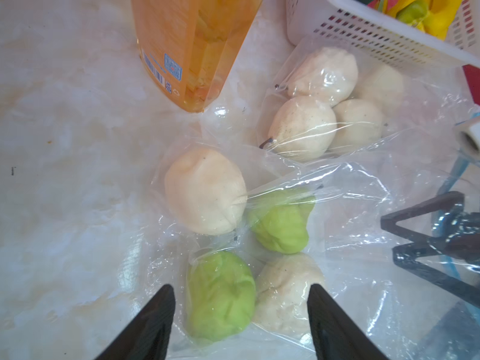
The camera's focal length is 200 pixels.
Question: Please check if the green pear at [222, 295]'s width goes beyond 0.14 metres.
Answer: No.

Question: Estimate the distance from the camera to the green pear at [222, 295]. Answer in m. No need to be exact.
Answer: 0.17

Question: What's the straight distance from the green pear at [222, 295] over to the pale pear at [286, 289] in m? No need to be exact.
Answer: 0.06

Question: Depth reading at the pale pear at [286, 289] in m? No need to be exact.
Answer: 0.19

